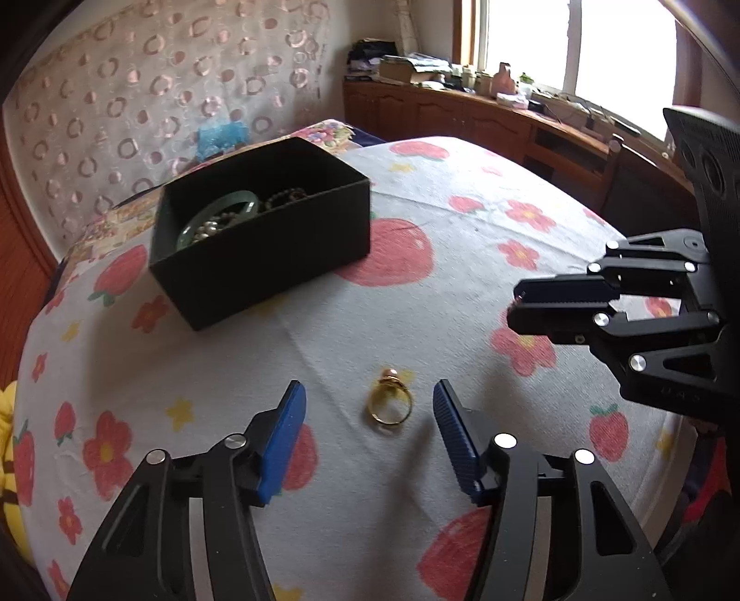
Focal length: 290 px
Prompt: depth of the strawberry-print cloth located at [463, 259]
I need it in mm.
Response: About 189 millimetres

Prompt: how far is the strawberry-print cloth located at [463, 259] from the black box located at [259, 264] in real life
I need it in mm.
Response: About 133 millimetres

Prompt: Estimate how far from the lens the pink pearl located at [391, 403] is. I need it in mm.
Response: About 127 millimetres

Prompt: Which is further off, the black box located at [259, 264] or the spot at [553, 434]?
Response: The black box located at [259, 264]

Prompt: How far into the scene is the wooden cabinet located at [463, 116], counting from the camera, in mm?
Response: About 1123 millimetres

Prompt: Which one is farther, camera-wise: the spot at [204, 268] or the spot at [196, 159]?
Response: The spot at [196, 159]

